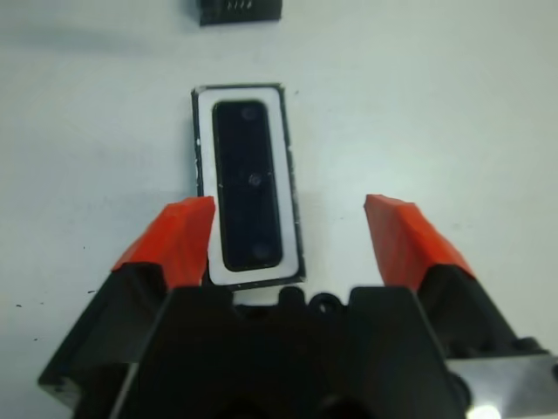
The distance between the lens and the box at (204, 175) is 5.2 in.
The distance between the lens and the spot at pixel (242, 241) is 5.0 in.
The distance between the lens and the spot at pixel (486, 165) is 6.8 in.
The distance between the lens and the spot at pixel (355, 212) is 6.2 in.
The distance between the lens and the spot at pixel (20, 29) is 6.3 in.
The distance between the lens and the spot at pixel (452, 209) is 6.5 in.
